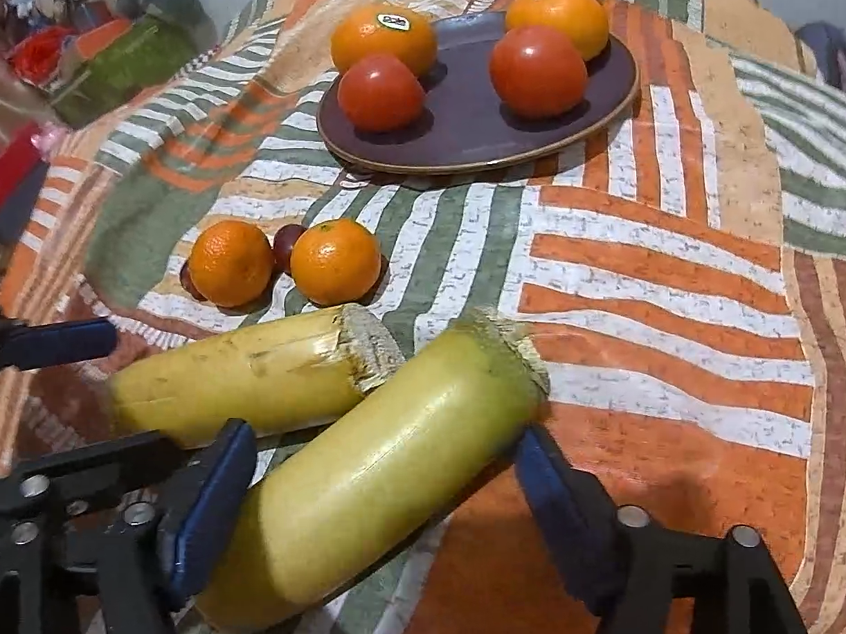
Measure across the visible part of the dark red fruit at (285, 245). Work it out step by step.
Real span ≈ 2.0 cm
Endpoints: (278, 267), (292, 224)
Span in pixels = √((292 - 278)² + (267 - 224)²) = 45 px
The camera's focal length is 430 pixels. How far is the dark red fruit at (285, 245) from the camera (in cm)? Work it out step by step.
Distance from the camera = focal length × real span / span in pixels = 430 × 2.0 / 45 = 19.1 cm
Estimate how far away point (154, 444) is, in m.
0.109
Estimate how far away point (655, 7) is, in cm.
24.3
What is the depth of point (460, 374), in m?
0.101
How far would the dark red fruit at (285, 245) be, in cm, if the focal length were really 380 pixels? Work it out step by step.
Distance from the camera = focal length × real span / span in pixels = 380 × 2.0 / 45 = 16.9 cm
